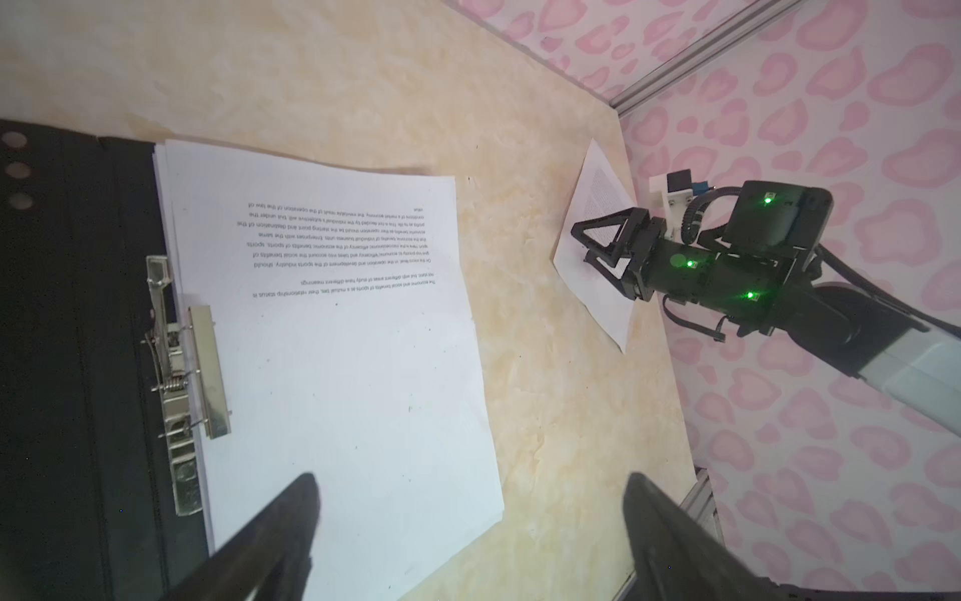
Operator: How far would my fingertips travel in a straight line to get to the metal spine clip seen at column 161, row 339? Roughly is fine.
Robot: 20 centimeters.
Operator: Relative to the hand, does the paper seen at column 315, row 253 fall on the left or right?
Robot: Left.
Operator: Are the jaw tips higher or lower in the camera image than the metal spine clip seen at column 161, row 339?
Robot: Lower.
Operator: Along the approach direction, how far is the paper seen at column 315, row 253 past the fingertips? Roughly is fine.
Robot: 19 centimeters.
